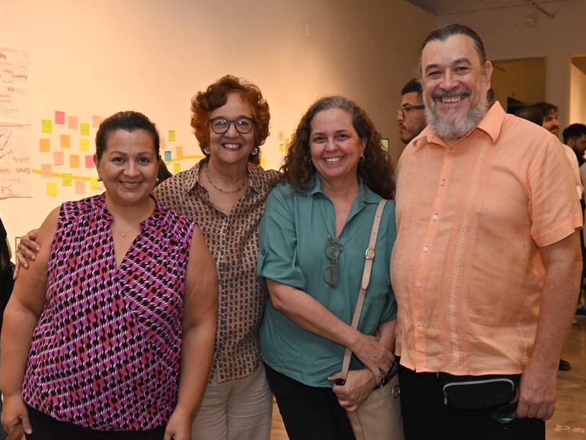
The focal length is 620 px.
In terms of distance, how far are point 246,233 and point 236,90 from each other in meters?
0.57

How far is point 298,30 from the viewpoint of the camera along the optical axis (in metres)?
6.56

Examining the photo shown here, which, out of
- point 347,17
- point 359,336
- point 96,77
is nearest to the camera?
point 359,336

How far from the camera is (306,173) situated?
236cm

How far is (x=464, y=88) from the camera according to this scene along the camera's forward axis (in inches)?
79.8

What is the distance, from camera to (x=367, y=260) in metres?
2.19

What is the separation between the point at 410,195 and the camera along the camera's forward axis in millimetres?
2114

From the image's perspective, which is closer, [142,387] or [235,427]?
[142,387]

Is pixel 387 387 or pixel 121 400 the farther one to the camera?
pixel 387 387

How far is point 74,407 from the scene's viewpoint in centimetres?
187

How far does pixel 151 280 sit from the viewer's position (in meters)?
1.92

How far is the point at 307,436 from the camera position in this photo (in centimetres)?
227

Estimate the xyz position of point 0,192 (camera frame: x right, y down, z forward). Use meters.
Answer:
(-1.74, -0.17, 3.70)

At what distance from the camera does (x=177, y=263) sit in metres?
1.98

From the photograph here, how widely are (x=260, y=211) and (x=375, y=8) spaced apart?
21.6ft

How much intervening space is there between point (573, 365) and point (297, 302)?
4258 millimetres

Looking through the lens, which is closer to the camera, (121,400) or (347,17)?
(121,400)

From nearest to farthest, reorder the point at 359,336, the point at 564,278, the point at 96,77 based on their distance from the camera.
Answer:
the point at 564,278 < the point at 359,336 < the point at 96,77

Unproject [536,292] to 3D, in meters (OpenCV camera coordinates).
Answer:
(0.76, 0.23, 1.94)

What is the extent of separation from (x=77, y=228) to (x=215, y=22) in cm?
386

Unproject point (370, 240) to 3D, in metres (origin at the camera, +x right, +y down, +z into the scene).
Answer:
(0.28, 0.07, 2.22)

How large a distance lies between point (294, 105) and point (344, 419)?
15.3 ft

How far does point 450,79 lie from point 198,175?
103cm
